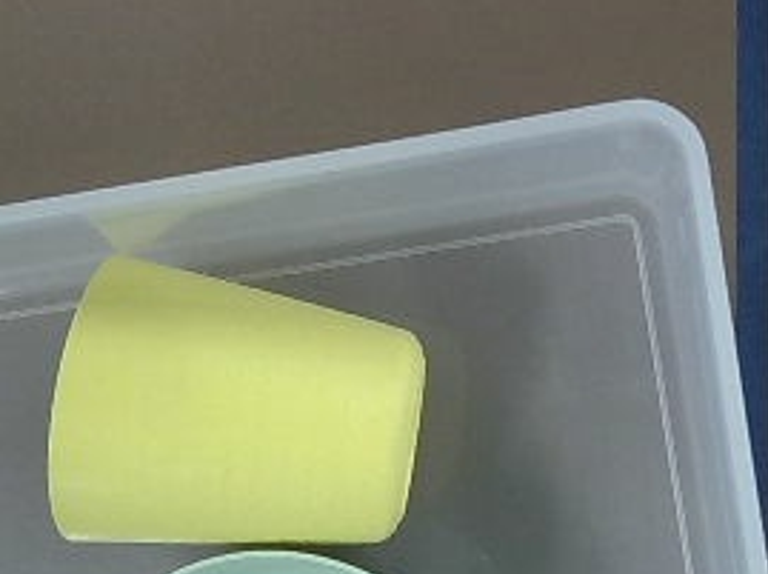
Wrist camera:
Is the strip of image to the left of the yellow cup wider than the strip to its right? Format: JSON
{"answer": "no"}
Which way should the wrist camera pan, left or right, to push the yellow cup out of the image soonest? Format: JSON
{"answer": "right"}
